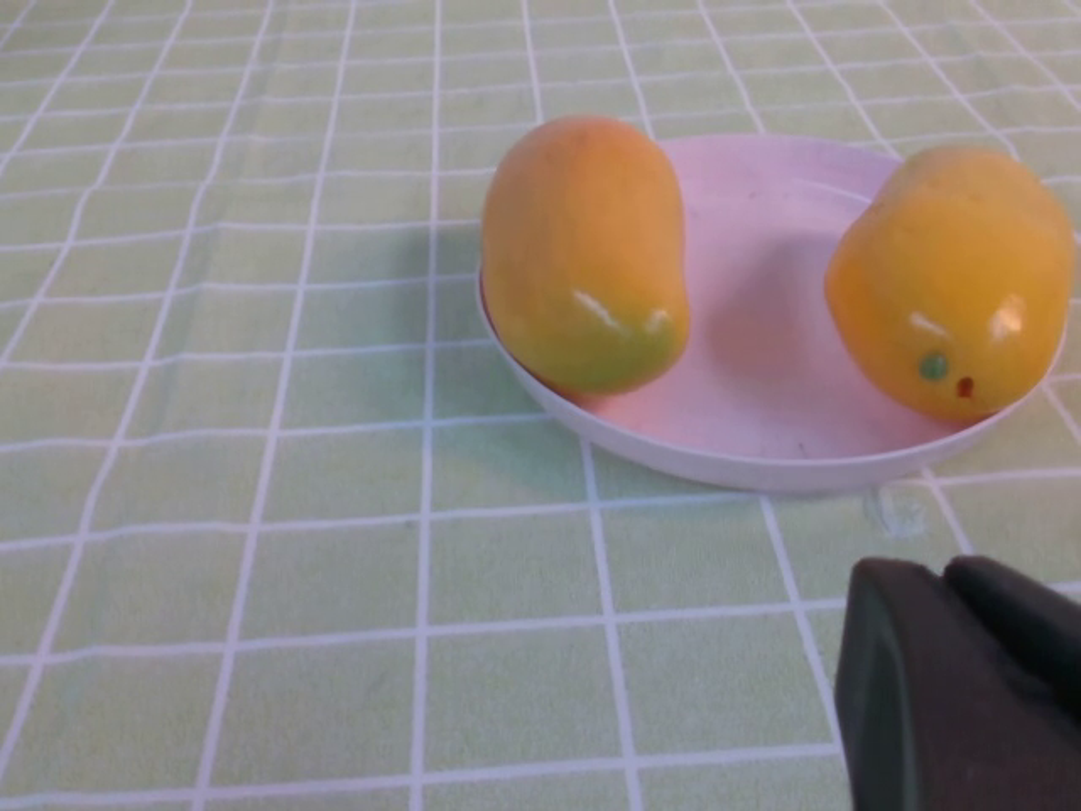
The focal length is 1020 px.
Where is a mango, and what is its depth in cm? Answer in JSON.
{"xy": [583, 291], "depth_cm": 27.9}
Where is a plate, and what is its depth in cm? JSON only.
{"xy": [767, 409], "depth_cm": 31.7}
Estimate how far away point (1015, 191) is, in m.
0.29
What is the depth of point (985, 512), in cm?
28.5
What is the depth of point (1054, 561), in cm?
27.2
